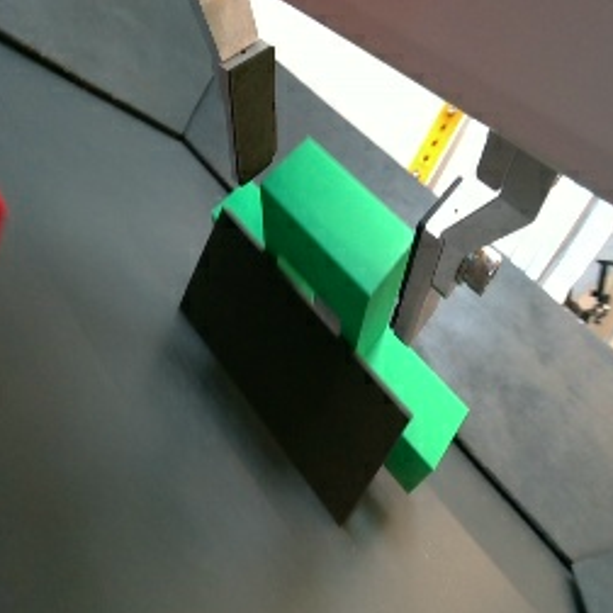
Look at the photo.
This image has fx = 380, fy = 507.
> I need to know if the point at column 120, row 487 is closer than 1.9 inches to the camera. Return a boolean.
False
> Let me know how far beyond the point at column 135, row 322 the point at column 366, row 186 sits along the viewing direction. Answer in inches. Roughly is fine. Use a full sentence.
The distance from the camera to the point at column 366, row 186 exceeds that to the point at column 135, row 322 by 13 inches.
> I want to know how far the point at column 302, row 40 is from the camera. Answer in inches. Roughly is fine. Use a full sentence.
In this image, the depth of the point at column 302, row 40 is roughly 26 inches.
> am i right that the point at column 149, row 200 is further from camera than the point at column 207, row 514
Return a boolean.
True
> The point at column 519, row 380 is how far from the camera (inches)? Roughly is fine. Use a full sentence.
The depth of the point at column 519, row 380 is 15 inches.
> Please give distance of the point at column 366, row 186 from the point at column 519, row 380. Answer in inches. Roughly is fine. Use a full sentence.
The segment joining the point at column 366, row 186 and the point at column 519, row 380 has a length of 10 inches.
